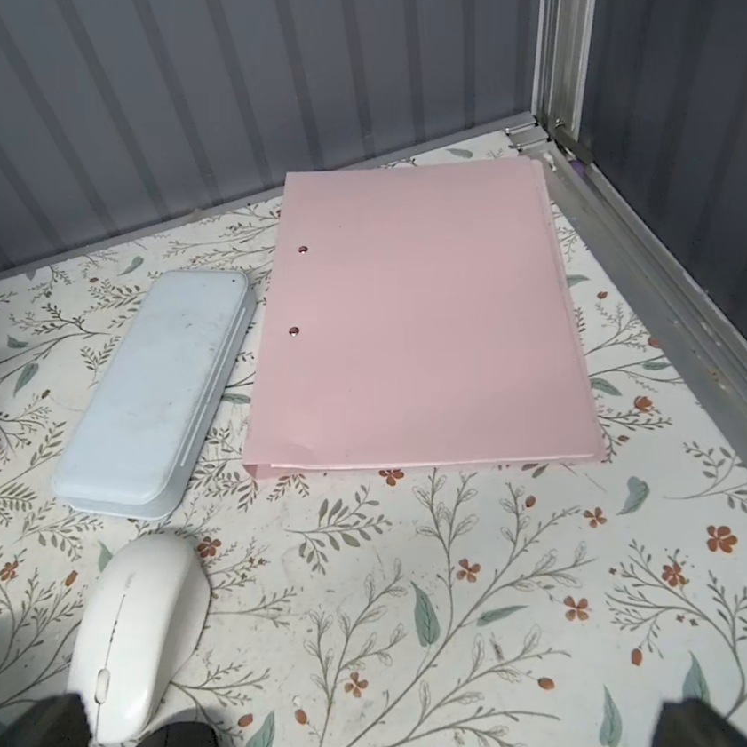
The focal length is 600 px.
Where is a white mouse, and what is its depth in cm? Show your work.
Pixel: (145, 611)
Edges: (84, 606), (182, 666)
Apparent span = √((182 − 84)² + (666 − 606)²) = 115 px
True span ≈ 6.6 cm
Depth = focal length × true span / apparent span = 600 × 6.6 / 115 = 34.4 cm
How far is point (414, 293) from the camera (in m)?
0.482
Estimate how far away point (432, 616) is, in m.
0.348
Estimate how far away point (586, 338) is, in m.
0.445
